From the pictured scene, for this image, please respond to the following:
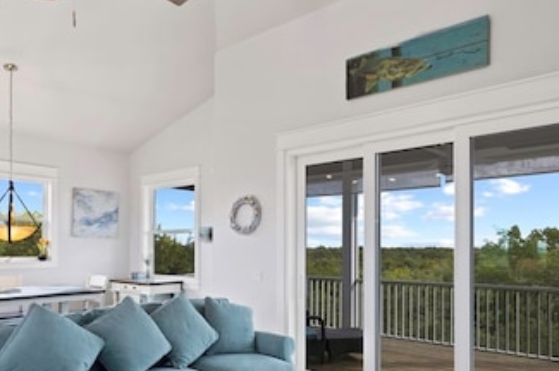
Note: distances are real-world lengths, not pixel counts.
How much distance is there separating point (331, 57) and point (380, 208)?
143 centimetres

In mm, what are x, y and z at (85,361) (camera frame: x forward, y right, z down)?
(2397, -1063, 967)

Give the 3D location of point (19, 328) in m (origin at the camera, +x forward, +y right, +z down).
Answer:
(2.40, -1.41, 0.78)

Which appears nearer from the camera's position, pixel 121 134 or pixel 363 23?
pixel 363 23

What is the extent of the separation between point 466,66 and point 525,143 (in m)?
0.70

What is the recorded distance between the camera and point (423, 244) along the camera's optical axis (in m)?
3.70

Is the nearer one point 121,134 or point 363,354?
point 363,354

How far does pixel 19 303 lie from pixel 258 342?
2.94m

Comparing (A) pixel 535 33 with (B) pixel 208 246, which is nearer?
(A) pixel 535 33

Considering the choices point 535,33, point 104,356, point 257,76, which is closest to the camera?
point 104,356

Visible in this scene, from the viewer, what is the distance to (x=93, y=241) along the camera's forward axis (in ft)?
22.5

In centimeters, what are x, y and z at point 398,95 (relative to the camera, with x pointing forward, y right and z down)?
(388, 94, -69)

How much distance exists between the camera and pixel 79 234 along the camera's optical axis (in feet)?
21.9

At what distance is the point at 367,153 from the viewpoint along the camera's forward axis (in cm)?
403

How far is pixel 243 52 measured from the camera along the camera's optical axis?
5.05 m

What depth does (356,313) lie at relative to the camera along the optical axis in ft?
13.3

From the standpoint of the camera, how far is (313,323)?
436 cm

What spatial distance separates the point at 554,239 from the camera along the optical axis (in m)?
3.08

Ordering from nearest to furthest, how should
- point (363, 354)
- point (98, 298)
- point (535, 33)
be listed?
1. point (535, 33)
2. point (363, 354)
3. point (98, 298)

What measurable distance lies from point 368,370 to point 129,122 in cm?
456

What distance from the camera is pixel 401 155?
391cm

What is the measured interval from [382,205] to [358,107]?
86cm

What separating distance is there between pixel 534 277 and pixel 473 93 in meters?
1.35
